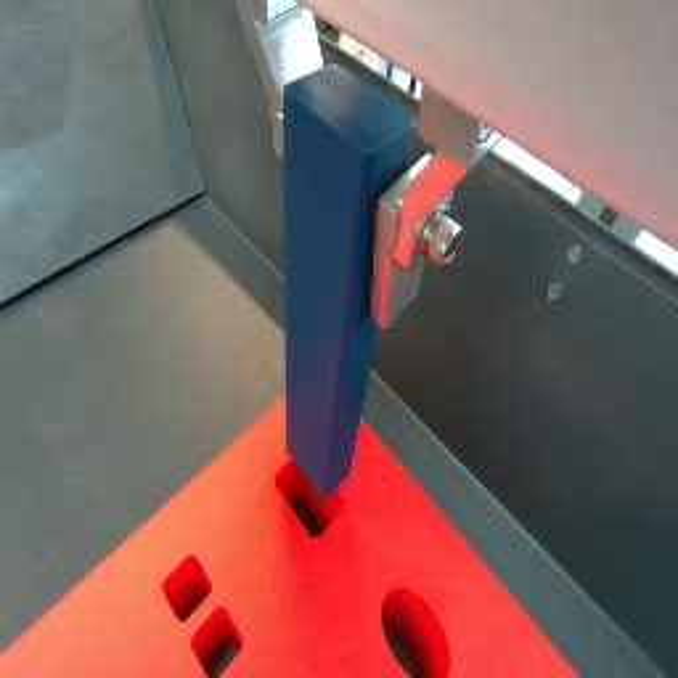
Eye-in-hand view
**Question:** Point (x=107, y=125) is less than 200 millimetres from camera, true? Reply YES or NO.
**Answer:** NO

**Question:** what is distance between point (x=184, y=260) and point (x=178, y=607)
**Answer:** approximately 23.6 centimetres

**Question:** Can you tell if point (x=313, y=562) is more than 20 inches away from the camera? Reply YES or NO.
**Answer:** NO

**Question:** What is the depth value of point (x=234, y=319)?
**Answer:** approximately 35.0 centimetres

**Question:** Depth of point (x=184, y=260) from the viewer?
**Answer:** approximately 37.9 centimetres

